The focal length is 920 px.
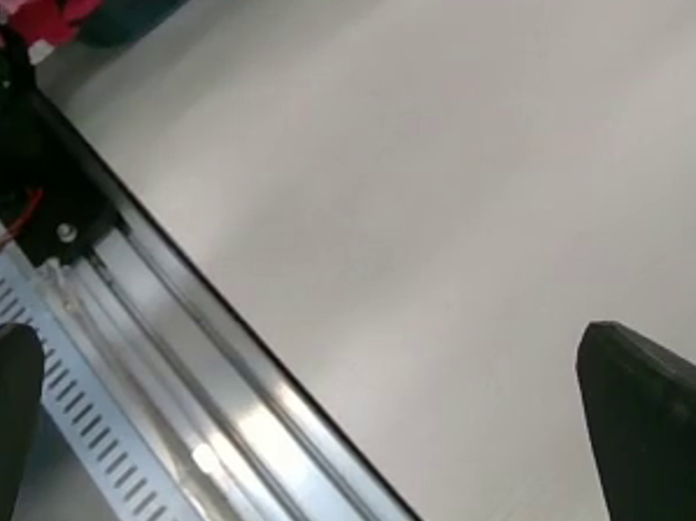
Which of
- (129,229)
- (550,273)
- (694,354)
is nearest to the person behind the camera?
(694,354)

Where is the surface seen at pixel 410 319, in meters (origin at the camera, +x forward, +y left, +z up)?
(0.540, -0.037, -0.034)

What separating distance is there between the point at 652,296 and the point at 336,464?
198mm

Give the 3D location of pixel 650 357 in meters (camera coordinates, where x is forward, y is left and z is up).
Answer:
(0.126, -0.041, -0.013)

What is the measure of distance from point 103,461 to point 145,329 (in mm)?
87

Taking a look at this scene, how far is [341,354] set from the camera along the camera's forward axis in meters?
0.545

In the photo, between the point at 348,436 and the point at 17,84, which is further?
the point at 17,84

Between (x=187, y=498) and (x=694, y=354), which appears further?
(x=187, y=498)

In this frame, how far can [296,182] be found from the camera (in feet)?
1.979

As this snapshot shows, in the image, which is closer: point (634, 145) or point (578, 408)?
point (578, 408)

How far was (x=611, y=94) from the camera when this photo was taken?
0.556 metres

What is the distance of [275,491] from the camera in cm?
52.4

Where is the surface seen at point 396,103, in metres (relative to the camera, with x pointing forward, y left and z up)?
(0.604, -0.032, 0.105)

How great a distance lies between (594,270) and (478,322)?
71 millimetres

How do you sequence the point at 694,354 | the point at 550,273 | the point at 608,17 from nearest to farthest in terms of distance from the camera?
the point at 694,354 → the point at 550,273 → the point at 608,17

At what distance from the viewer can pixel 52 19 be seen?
23.74 inches

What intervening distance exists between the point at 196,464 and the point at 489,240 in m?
0.218

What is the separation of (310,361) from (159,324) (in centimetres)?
11.0

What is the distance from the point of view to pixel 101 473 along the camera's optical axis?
0.561 meters

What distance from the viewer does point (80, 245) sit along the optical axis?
2.076ft

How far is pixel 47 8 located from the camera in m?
0.596

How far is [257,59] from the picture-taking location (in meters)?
0.658

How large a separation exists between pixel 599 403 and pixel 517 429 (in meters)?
0.362
